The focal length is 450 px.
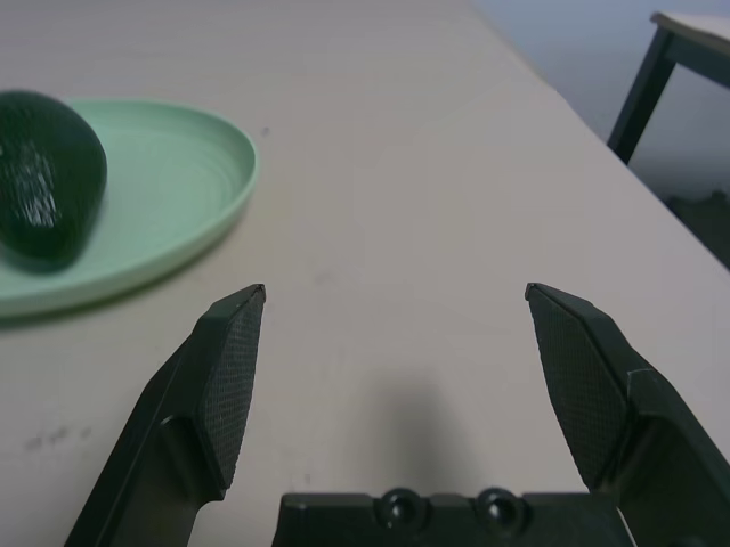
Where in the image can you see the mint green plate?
(171, 217)

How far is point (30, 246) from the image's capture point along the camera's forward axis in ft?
0.562

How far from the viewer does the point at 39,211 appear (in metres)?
0.170

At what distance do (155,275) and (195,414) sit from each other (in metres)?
0.120

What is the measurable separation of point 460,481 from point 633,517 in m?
0.061

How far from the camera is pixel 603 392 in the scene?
8.6 cm

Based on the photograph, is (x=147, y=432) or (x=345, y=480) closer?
(x=147, y=432)

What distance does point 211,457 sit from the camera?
84 millimetres

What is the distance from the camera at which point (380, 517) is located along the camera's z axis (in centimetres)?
6.1

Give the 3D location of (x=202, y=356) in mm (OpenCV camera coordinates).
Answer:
(-32, 17, 91)

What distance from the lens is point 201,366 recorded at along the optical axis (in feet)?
0.288

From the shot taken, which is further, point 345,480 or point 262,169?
point 262,169

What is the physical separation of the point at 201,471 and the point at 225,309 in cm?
3.6

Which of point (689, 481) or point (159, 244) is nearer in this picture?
point (689, 481)

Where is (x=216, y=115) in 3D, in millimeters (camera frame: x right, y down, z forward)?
(-83, -91, 260)

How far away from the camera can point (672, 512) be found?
7.3cm

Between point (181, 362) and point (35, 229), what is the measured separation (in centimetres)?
12.4

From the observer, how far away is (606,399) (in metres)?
0.085
